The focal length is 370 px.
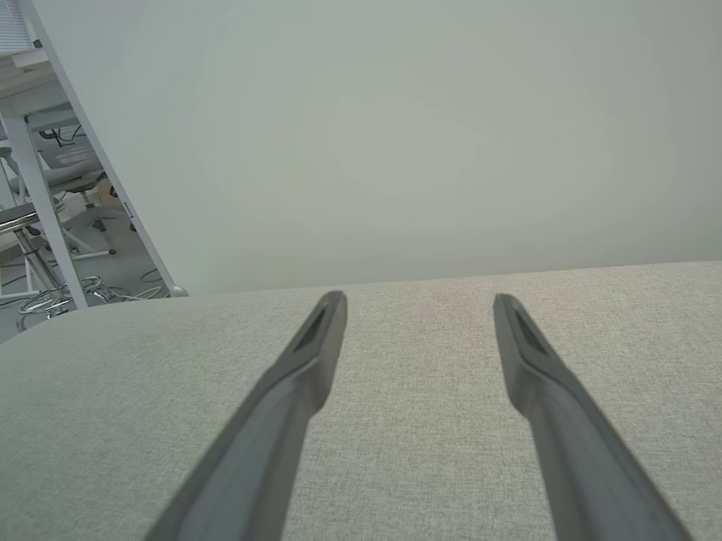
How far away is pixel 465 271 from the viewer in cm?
65.3

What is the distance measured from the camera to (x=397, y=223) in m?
0.656

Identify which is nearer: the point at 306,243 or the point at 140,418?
the point at 140,418

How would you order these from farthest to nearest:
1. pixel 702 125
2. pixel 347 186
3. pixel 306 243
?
1. pixel 306 243
2. pixel 347 186
3. pixel 702 125

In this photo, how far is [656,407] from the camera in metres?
0.220

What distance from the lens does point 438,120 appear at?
1.788ft

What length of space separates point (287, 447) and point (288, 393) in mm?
10

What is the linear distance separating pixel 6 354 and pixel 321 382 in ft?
2.196

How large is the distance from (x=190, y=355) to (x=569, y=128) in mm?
558

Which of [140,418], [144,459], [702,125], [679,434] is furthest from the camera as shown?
[702,125]

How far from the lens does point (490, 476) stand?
0.212 m

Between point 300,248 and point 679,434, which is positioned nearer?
point 679,434

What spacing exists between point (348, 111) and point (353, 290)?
297mm

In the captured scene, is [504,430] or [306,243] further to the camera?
[306,243]

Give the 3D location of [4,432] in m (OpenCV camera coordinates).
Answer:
(-0.335, 0.153, 0.370)

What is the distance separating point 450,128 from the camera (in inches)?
21.45

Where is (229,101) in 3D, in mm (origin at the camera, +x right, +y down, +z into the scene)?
(-221, -286, 650)

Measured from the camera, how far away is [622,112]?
0.454 meters

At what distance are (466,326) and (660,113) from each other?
1.338 ft

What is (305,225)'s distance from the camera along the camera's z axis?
2.386 feet

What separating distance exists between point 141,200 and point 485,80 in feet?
2.426

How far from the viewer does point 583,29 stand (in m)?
0.427

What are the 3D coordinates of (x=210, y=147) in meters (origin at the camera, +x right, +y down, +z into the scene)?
(-0.274, -0.227, 0.712)
